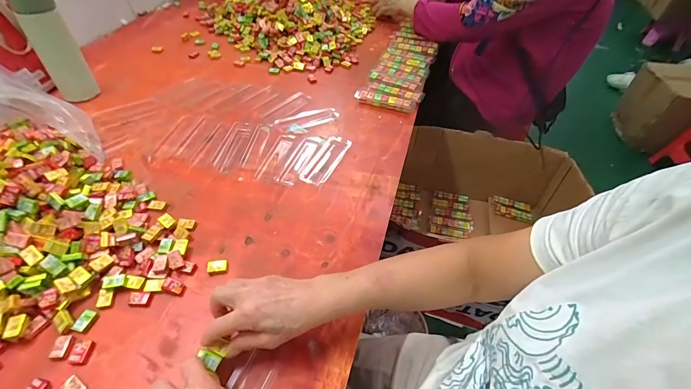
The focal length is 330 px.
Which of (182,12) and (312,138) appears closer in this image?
(312,138)

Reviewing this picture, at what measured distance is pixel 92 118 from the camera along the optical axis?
686mm

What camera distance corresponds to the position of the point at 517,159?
100.5 cm

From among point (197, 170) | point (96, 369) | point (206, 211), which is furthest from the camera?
point (197, 170)

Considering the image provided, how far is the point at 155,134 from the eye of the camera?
66.1 cm

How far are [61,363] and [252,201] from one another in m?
0.306

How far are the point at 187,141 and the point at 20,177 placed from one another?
0.810ft

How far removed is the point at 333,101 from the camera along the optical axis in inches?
29.85

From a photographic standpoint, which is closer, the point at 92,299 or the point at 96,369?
the point at 96,369

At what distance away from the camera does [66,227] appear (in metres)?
0.460

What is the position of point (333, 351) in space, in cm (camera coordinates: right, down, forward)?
(-1.5, 19.5, 40.9)

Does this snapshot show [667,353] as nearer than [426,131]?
Yes

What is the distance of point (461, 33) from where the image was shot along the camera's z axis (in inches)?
35.51

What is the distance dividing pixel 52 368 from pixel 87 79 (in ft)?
2.011

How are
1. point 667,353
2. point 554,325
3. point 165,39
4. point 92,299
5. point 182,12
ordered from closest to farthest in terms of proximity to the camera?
point 667,353 < point 554,325 < point 92,299 < point 165,39 < point 182,12

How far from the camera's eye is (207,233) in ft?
1.686

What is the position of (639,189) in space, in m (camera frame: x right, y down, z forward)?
(0.220, -0.004, 0.245)

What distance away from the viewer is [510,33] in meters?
0.855

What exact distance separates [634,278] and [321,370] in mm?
322

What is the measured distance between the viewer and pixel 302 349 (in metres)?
0.416

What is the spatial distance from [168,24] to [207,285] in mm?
916

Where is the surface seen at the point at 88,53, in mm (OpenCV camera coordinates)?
(-700, -383, 893)

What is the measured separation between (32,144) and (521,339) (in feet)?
2.349
